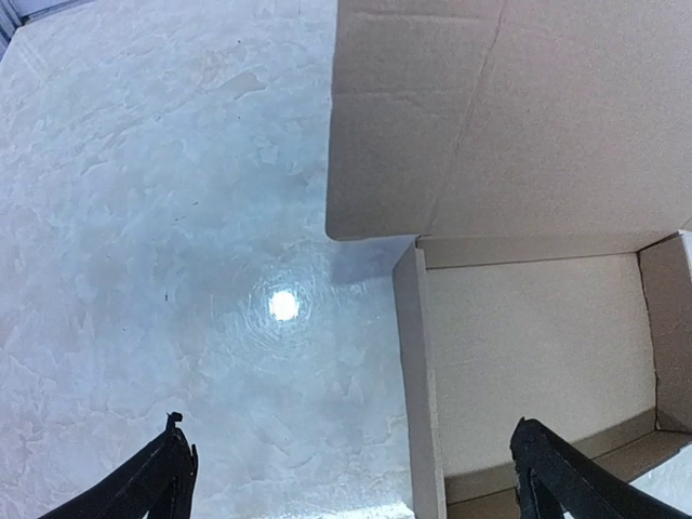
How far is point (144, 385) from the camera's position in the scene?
23.4 centimetres

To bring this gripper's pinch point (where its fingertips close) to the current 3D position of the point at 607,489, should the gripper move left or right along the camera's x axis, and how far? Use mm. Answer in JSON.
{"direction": "right", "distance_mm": 51}

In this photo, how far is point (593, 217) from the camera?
0.215m

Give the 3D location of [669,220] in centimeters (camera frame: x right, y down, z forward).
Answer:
(25.5, -3.2, 22.5)

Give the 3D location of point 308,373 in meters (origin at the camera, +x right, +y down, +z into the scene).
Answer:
(-0.026, 0.076, 0.250)

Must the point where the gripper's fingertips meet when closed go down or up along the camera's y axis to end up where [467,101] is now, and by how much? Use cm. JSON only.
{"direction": "up", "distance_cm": 10.8}

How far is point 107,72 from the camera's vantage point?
29.5 cm

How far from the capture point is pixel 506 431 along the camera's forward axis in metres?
0.251

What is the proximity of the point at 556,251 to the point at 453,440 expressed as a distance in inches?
6.39

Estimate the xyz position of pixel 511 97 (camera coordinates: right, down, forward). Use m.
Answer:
(0.061, -0.060, 0.124)

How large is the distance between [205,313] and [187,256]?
44 millimetres

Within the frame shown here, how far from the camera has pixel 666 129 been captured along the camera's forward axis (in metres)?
0.133

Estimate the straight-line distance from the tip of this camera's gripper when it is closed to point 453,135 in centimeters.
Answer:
11.8

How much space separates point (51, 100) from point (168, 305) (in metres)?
0.262

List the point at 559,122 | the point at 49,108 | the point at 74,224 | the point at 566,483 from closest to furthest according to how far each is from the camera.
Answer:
the point at 566,483
the point at 559,122
the point at 74,224
the point at 49,108

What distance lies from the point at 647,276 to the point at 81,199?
514 millimetres

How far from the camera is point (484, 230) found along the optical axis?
0.731 ft

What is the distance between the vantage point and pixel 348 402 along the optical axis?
9.73 inches

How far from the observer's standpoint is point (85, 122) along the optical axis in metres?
0.279

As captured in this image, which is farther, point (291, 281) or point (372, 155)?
point (291, 281)

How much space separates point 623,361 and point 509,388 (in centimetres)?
12.8

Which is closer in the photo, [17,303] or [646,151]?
[646,151]

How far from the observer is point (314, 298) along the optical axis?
10.35 inches

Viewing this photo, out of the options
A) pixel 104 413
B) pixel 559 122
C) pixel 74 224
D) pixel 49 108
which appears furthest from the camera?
pixel 49 108

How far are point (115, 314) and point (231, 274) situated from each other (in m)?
0.096

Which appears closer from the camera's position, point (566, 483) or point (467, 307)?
point (566, 483)

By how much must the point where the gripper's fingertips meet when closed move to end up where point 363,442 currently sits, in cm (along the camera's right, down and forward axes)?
(1.0, 7.4, 14.7)
